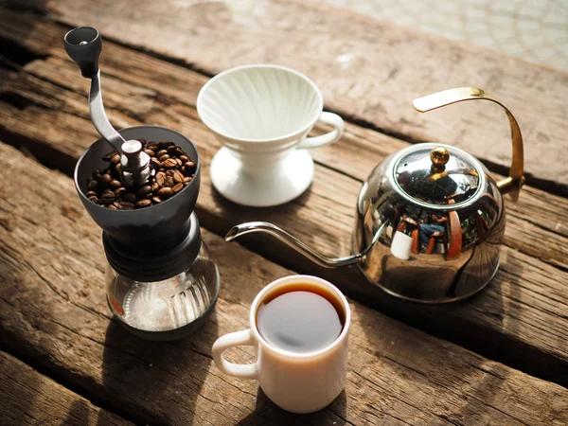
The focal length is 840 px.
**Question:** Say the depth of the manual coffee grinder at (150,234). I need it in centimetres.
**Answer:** around 59.6cm

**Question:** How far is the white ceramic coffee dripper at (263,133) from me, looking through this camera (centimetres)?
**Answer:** around 81.1cm

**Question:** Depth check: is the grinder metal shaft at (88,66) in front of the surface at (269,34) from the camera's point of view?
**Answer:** yes

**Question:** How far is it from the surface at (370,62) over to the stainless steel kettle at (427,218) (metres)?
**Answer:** around 0.326m

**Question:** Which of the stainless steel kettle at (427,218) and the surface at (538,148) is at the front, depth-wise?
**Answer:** the stainless steel kettle at (427,218)

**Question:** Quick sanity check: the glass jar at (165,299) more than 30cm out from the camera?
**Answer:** yes

